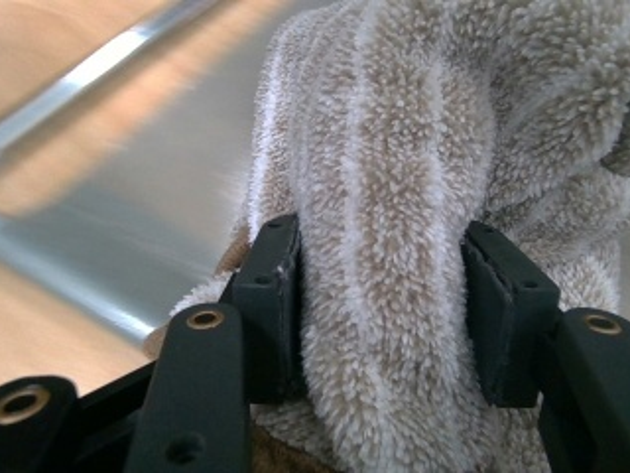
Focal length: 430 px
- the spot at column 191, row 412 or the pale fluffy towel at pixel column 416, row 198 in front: The spot at column 191, row 412.
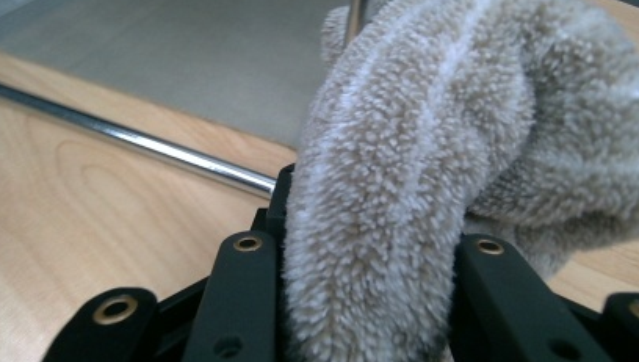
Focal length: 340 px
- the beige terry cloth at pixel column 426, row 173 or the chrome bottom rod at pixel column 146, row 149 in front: The beige terry cloth.
